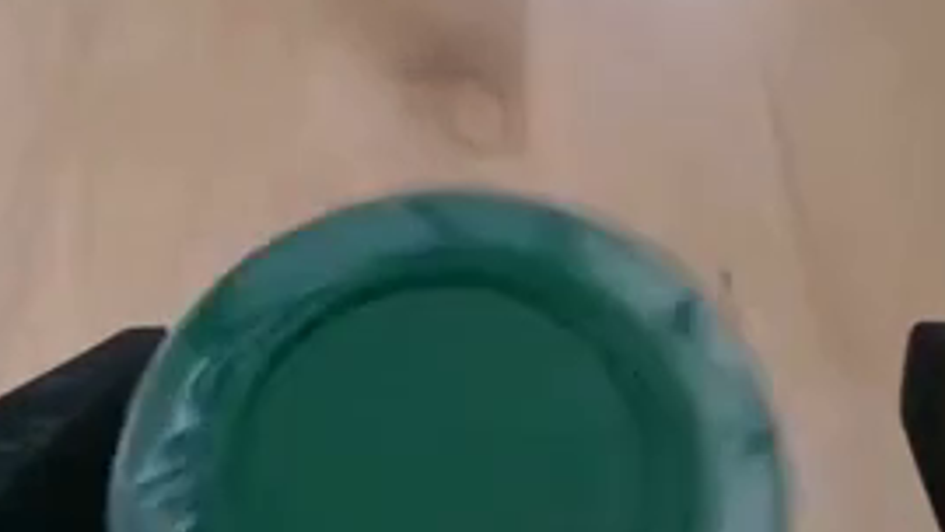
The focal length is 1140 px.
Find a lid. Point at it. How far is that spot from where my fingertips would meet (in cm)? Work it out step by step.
Where the fingertips would meet: at (543, 373), depth ≈ 10.9 cm
Lid: at (439, 502), depth ≈ 7.3 cm
Forward = object depth - fingertip depth = 7.3 - 10.9 = -3.6 cm
Right of the fingertips ≈ -1.0 cm
Down from the fingertips ≈ 0.2 cm
Straight-line distance = √(forward² + right² + down²) = √((-3.6)² + (-1.0)² + 0.2²) = 3.7 cm
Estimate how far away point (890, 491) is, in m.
0.177
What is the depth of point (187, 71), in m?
0.240
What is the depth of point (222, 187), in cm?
22.2
